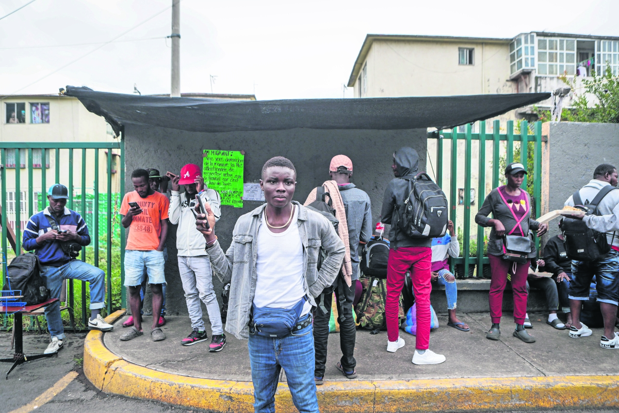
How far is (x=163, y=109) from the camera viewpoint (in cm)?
396

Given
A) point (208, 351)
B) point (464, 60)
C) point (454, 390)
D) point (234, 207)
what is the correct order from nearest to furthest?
point (454, 390) < point (208, 351) < point (234, 207) < point (464, 60)

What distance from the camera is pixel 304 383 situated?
2.26m

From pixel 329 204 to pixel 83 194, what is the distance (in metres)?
3.36

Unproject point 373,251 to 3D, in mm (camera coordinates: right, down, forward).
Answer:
(730, 511, 4473)

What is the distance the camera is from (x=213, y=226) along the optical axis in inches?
84.6

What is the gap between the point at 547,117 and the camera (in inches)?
275

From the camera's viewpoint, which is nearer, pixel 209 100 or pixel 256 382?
pixel 256 382

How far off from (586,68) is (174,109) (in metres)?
24.0

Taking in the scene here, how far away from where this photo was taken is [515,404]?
3.21 meters

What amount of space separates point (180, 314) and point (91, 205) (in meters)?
3.65

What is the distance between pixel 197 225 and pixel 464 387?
2.60 m

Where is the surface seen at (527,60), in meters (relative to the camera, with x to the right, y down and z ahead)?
(11.23, -7.54, 20.12)

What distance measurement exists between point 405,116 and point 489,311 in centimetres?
273

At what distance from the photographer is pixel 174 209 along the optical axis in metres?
4.44

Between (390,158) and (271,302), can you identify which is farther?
(390,158)

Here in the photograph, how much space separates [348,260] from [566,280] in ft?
10.6

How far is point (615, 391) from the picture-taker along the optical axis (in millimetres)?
3279

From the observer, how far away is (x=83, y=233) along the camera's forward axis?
4.62m

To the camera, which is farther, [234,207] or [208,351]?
[234,207]

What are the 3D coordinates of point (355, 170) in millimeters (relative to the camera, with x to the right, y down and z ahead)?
(606, -477, 5121)

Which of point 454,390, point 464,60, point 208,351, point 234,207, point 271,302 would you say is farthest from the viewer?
point 464,60

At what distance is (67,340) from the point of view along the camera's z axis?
4.73m
